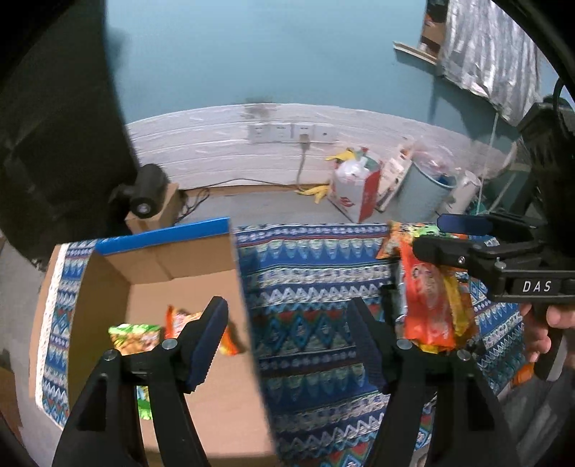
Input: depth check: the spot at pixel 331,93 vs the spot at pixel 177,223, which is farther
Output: spot at pixel 177,223
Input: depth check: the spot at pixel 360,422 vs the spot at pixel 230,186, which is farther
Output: spot at pixel 230,186
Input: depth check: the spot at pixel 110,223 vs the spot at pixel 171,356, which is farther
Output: spot at pixel 110,223
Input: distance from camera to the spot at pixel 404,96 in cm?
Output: 64.1
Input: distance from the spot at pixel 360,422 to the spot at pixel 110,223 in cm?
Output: 90.4
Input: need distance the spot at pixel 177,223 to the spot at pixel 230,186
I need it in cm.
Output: 29.2
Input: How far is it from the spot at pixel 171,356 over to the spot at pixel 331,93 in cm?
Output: 85.0
